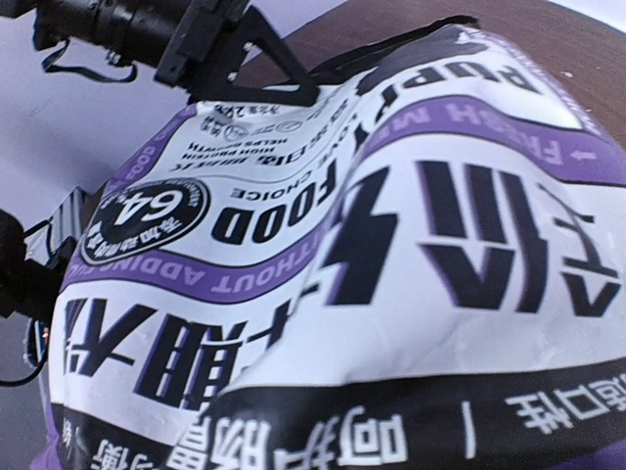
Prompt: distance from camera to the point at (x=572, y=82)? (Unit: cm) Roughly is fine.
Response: 24 cm

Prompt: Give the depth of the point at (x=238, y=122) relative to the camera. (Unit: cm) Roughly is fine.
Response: 21 cm

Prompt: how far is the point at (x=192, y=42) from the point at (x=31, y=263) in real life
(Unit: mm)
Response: 303 mm

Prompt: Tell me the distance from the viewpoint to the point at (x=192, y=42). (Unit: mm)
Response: 142 mm

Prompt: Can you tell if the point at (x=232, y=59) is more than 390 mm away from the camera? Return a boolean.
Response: false

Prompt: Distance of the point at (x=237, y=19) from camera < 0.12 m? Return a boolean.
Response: false

